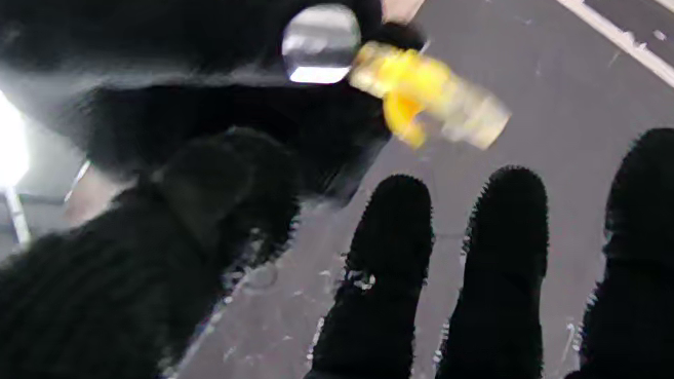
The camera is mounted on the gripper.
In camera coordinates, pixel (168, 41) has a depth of 12.2 cm.
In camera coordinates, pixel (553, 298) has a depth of 61.2 cm.
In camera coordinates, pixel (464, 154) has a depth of 72.3 cm.
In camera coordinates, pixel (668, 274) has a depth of 9.8 cm.
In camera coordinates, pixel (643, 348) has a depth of 9.7 cm.
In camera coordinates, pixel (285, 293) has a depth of 92.9 cm.
